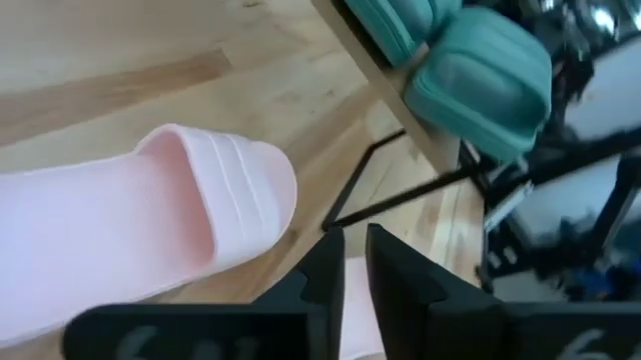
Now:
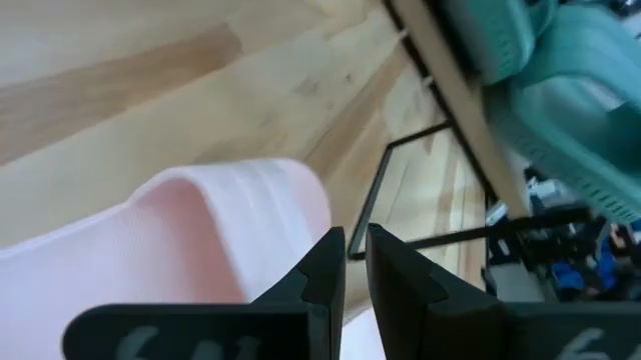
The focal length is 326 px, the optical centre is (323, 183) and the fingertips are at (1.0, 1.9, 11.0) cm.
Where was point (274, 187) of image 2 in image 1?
[242, 153]
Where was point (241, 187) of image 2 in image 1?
[215, 149]
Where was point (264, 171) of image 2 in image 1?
[235, 140]
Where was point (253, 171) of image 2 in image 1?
[226, 138]
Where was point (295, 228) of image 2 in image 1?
[261, 191]
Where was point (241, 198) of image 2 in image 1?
[215, 157]
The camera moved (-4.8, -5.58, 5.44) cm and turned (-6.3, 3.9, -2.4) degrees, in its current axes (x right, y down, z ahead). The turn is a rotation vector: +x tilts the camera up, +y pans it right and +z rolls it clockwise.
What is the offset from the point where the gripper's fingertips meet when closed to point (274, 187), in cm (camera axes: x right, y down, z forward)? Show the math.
Match in image 1: (242, 153)
Lens distortion: small
Corrected for the turn = (242, 153) rotated by (6.3, -3.9, 2.4) degrees = (219, 111)
Disparity in y = 111 - 187 = -76 px
Pixels from centre = 111 - 183 = -72 px
Depth = (focal length * move down - pixels from centre * move ahead) / disparity = (326 * (-5.58) - (-72) * 5.44) / (-76) = (-1819.08 - (-391.68)) / (-76) = -1427.4 / (-76) = 18.8 cm
Right of the camera = (x - centre x) * depth / focal length = (274 - 323) * 18.8 / 326 = -2.8 cm
Down from the camera = (y - centre y) * depth / focal length = (187 - 183) * 18.8 / 326 = 0.2 cm
From the fingertips = (right, down, depth) - fingertips = (-2.8, 0.2, 18.8) - (1.0, 1.9, 11.0) = (-3.8, -1.7, 7.8) cm
Would the fingertips close on that exact spot? no
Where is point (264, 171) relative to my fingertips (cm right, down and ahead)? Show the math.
Match in image 1: (235, 140)
Lens distortion: small
Corrected for the turn = (235, 140) rotated by (6.3, -3.9, 2.4) degrees = (211, 97)
Disparity in y = 97 - 171 = -74 px
Pixels from centre = 97 - 183 = -86 px
Depth = (focal length * move down - pixels from centre * move ahead) / disparity = (326 * (-5.58) - (-86) * 5.44) / (-74) = (-1819.08 - (-467.84)) / (-74) = -1351.24 / (-74) = 18.3 cm
Right of the camera = (x - centre x) * depth / focal length = (264 - 323) * 18.3 / 326 = -3.3 cm
Down from the camera = (y - centre y) * depth / focal length = (171 - 183) * 18.3 / 326 = -0.7 cm
From the fingertips = (right, down, depth) - fingertips = (-3.3, -0.7, 18.3) - (1.0, 1.9, 11.0) = (-4.3, -2.6, 7.3) cm
Would the fingertips close on that exact spot? no
